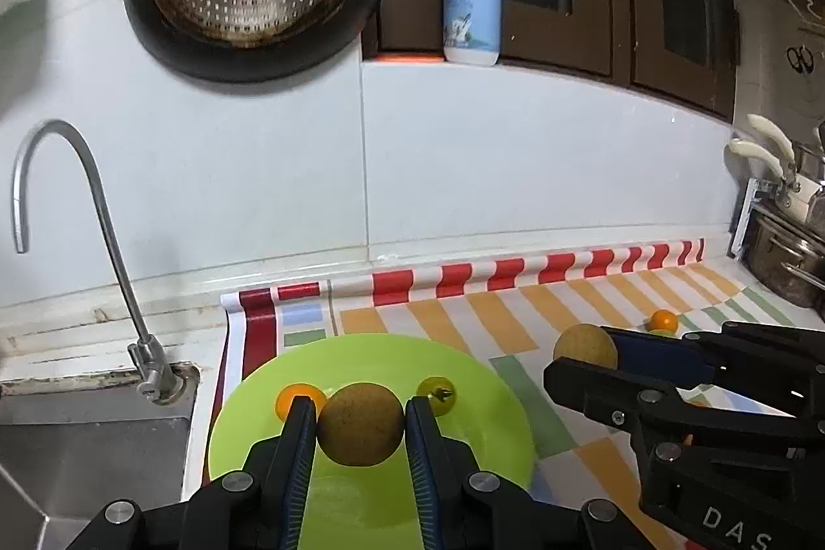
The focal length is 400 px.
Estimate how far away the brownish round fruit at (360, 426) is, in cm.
12.4
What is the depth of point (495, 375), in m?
0.296
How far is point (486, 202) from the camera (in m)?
0.409
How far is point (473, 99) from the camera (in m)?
0.344
